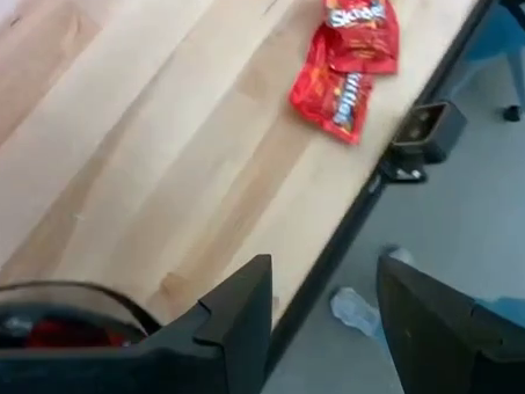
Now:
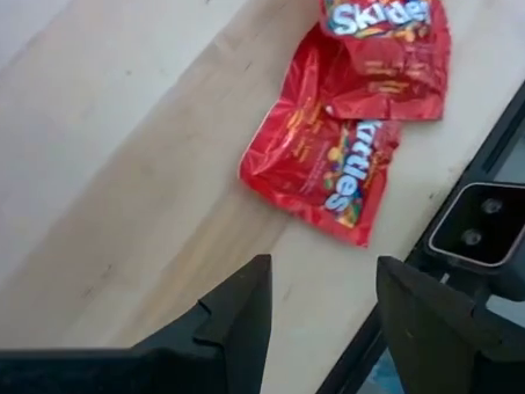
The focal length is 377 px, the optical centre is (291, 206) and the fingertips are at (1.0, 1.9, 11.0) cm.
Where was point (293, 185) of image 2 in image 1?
[316, 109]
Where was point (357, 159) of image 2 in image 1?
[349, 94]
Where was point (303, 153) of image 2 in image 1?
[320, 91]
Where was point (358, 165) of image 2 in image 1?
[350, 97]
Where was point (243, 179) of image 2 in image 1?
[290, 105]
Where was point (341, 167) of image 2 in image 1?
[341, 98]
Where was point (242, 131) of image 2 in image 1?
[287, 81]
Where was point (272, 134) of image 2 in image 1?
[303, 81]
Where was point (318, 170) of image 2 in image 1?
[328, 100]
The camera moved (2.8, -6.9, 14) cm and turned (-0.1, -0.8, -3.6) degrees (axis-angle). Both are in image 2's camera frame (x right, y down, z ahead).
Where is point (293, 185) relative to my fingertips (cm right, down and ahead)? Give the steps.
Same point in image 1: (316, 109)
Lens distortion: small
Corrected for the turn = (316, 109) rotated by (0.1, 0.8, 3.6) degrees = (327, 110)
Shift in y = 110 - 185 = -75 px
Pixels from centre = 110 - 206 = -96 px
Depth = (focal length * move down - pixels from centre * move ahead) / shift = (377 * (-6.9) - (-96) * 14) / (-75) = (-2601.3 - (-1344)) / (-75) = -1257.3 / (-75) = 16.8 cm
Right of the camera = (x - centre x) * depth / focal length = (293 - 291) * 16.8 / 377 = 0.1 cm
Down from the camera = (y - centre y) * depth / focal length = (185 - 206) * 16.8 / 377 = -0.9 cm
Offset = (right, down, depth) - fingertips = (0.1, -0.9, 16.8) - (1.0, 1.9, 11.0) = (-0.9, -2.8, 5.8) cm
If I closed now, would that point be between the fingertips? no
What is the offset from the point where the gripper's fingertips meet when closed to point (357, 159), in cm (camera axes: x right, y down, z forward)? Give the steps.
Same point in image 1: (349, 94)
Lens distortion: small
Corrected for the turn = (349, 94) rotated by (0.1, 0.8, 3.6) degrees = (361, 97)
Shift in y = 97 - 159 = -62 px
Pixels from centre = 97 - 206 = -109 px
Depth = (focal length * move down - pixels from centre * move ahead) / shift = (377 * (-6.9) - (-109) * 14) / (-62) = (-2601.3 - (-1526)) / (-62) = -1075.3 / (-62) = 17.3 cm
Right of the camera = (x - centre x) * depth / focal length = (357 - 291) * 17.3 / 377 = 3.0 cm
Down from the camera = (y - centre y) * depth / focal length = (159 - 206) * 17.3 / 377 = -2.2 cm
Offset = (right, down, depth) - fingertips = (3.0, -2.2, 17.3) - (1.0, 1.9, 11.0) = (2.0, -4.1, 6.3) cm
If I closed now, would that point be between the fingertips? no
